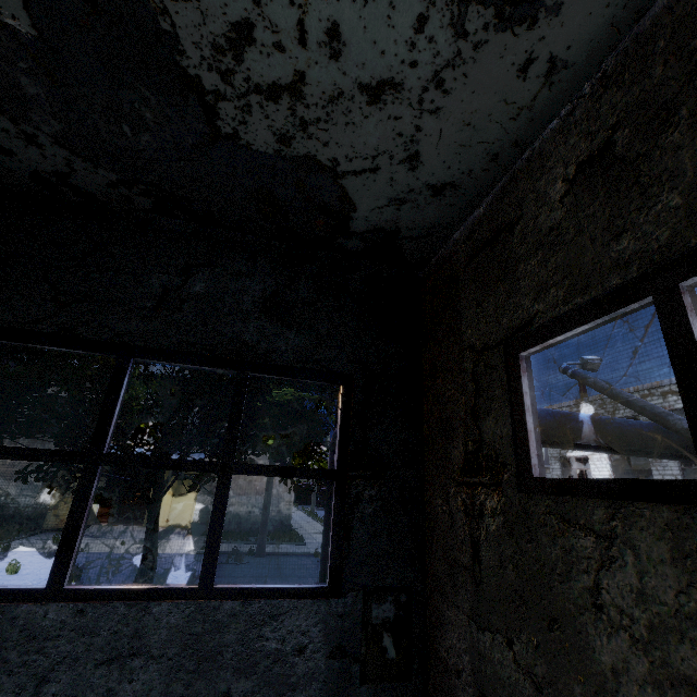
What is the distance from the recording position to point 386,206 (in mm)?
4207

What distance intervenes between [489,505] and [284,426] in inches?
284

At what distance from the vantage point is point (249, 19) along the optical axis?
256 centimetres

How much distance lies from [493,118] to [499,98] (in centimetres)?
17

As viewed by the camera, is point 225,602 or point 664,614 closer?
point 664,614

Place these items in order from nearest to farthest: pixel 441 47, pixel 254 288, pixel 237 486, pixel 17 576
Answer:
pixel 441 47, pixel 254 288, pixel 17 576, pixel 237 486

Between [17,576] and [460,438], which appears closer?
[460,438]

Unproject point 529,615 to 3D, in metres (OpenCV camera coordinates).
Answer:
(1.34, 1.98, 2.58)

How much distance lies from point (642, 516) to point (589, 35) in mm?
3265

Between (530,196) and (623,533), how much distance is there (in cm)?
278

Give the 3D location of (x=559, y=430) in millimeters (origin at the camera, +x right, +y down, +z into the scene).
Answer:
(3779, 1475, 6250)

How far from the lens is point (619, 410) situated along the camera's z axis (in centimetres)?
2577

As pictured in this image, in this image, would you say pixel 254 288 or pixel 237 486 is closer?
pixel 254 288

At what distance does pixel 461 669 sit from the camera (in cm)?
321

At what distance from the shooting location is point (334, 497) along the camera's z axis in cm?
408

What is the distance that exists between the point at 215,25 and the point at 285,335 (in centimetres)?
297

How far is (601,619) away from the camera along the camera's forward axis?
208cm

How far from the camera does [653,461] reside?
2305 cm

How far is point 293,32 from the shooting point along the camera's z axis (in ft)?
8.59

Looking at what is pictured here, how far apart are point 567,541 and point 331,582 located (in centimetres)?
251

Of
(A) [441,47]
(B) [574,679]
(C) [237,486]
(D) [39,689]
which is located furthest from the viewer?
(C) [237,486]

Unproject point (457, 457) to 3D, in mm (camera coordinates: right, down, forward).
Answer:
(1183, 1183, 3768)

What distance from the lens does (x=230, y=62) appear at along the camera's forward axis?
2.84 meters
